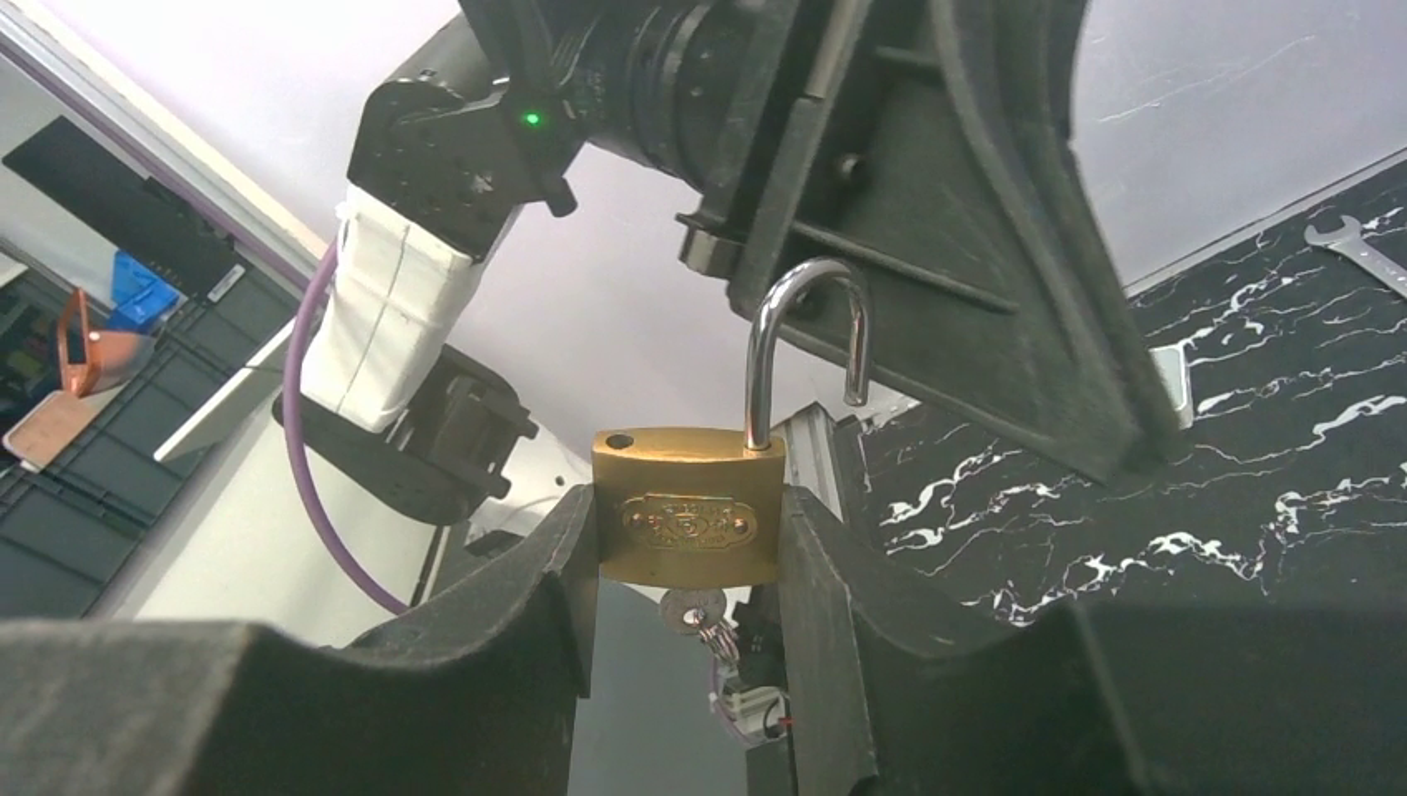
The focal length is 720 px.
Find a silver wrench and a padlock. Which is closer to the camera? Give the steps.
Silver wrench: at (1341, 241), depth: about 56.1 cm
Padlock: at (686, 480), depth: about 13.4 cm
Comparison: 13.4 < 56.1
Closer to the camera: padlock
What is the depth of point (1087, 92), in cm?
60.6
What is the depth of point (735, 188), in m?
0.16
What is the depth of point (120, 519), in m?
2.05
